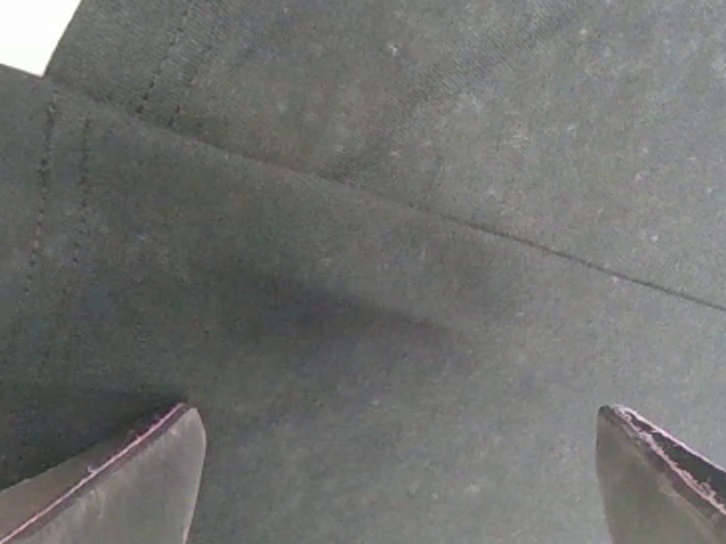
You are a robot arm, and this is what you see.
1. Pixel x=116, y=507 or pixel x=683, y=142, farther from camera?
pixel x=683, y=142
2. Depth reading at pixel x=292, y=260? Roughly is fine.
approximately 6 in
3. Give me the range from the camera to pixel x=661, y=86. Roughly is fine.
approximately 7 in
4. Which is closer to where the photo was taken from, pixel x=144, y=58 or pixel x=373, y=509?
pixel x=144, y=58
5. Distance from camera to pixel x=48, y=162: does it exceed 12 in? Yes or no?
no
